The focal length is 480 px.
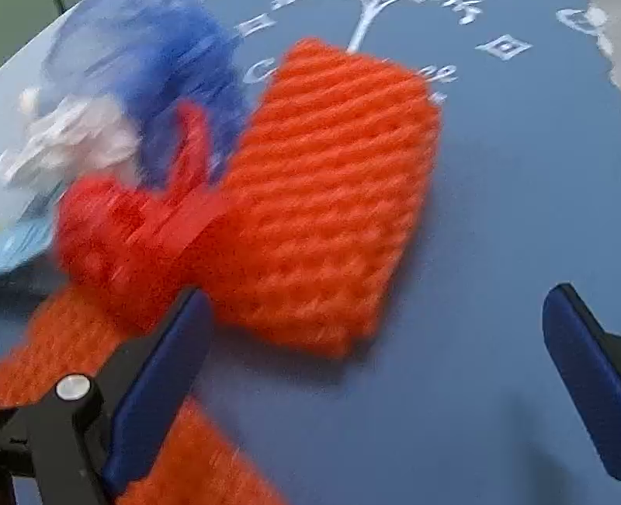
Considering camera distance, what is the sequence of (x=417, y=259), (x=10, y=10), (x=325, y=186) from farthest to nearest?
(x=10, y=10) → (x=417, y=259) → (x=325, y=186)

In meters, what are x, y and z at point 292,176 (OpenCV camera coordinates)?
(-0.006, -0.025, 0.156)

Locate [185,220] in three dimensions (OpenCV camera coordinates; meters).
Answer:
(-0.039, -0.009, 0.144)

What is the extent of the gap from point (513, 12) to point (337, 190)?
224 millimetres

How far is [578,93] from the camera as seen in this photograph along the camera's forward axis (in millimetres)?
210

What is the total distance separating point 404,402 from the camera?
0.14 metres

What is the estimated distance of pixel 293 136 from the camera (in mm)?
164

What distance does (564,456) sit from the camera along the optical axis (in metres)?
0.12

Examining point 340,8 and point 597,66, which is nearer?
point 597,66

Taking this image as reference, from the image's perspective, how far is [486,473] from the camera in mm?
125

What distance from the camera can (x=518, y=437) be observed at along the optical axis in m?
0.13

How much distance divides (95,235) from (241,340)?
63 mm

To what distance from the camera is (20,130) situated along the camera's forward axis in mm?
320

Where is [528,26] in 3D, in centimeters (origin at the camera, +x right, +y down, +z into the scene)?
(13.8, -14.2, 25.6)

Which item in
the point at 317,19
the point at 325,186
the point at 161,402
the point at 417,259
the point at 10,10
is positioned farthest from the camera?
the point at 10,10

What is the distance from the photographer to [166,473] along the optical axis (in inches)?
4.98

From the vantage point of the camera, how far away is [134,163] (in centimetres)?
18.1

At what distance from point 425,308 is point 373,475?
6.2cm

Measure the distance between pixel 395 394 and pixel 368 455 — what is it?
0.88 inches

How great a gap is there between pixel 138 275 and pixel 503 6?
28.8 centimetres

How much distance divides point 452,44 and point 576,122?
0.329ft

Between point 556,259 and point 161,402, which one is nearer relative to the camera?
point 161,402

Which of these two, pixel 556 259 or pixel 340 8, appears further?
pixel 340 8
